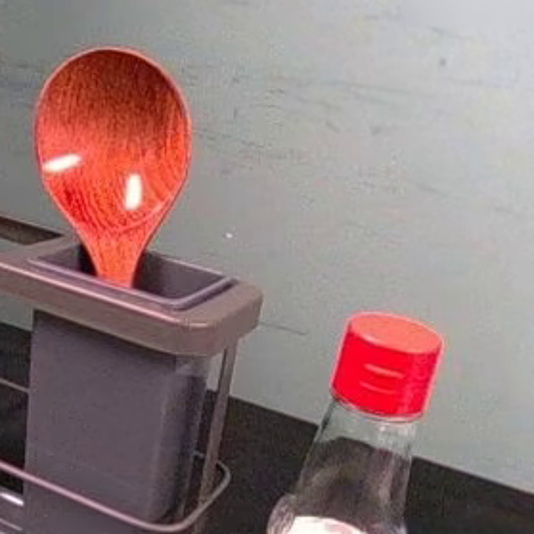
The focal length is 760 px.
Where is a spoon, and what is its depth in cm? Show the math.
Location: (111, 133)
Edges: (70, 221), (150, 61)
Apparent size = √((150 − 70)² + (221 − 61)²) = 179 px
Physical size ≈ 6.5 cm
Depth = focal length × physical size ÷ apparent size = 760 × 6.5 ÷ 179 = 27.6 cm
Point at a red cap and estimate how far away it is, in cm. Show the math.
Location: (387, 355)
Edges: (341, 353), (433, 377)
Apparent size = √((433 − 341)² + (377 − 353)²) = 95 px
Physical size ≈ 2.7 cm
Depth = focal length × physical size ÷ apparent size = 760 × 2.7 ÷ 95 = 21.6 cm
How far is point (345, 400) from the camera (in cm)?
22.8
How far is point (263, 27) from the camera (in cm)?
74.9
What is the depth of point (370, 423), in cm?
22.4
